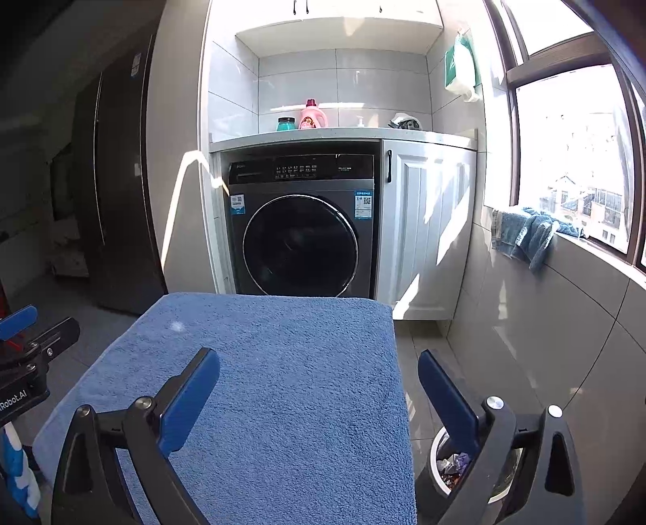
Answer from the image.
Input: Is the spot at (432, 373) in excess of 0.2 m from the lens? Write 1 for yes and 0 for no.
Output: 0
